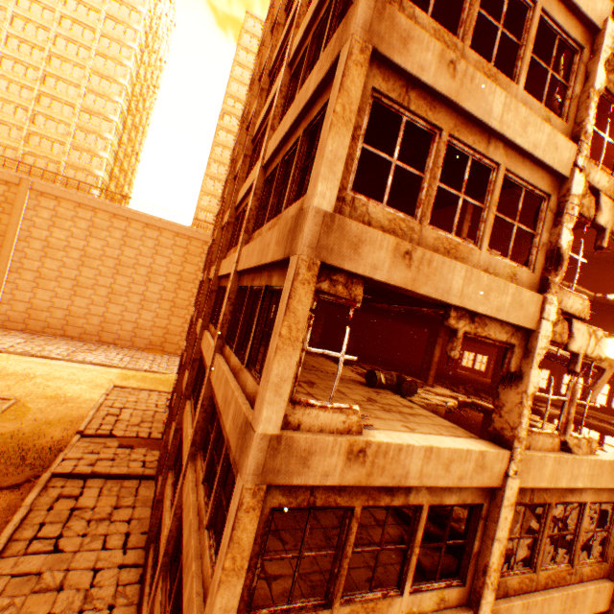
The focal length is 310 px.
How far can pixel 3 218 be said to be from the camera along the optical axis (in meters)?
37.1

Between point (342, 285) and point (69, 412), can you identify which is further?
point (69, 412)

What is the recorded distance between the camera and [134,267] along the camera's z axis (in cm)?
4262

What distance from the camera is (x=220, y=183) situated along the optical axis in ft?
180

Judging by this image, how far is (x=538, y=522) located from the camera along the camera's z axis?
661 cm

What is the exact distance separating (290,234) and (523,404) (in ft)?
17.4

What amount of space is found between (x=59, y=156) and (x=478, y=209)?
190 feet

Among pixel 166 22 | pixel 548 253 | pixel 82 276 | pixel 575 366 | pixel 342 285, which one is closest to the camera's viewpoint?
pixel 342 285

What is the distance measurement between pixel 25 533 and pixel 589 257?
3020cm

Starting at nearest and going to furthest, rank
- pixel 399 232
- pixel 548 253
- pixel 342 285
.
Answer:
pixel 342 285 → pixel 399 232 → pixel 548 253

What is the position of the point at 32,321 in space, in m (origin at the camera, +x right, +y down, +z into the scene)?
(-34.72, 1.88, 38.78)

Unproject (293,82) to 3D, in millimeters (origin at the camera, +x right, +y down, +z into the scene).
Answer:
(-386, -6235, 8508)

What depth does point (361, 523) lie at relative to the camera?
7555 millimetres

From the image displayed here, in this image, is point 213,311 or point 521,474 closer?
point 521,474

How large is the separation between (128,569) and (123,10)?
70624 millimetres

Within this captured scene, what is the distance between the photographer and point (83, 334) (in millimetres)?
40906

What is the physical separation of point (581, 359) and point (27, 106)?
6684 cm

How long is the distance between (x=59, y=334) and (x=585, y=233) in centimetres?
5534

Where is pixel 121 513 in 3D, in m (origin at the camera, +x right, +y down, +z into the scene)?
(-8.68, 9.67, 14.36)

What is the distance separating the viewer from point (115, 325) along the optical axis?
42188 millimetres

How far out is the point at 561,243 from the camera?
5.84m

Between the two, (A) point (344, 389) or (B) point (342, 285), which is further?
(A) point (344, 389)

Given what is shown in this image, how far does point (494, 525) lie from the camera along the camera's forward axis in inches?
224
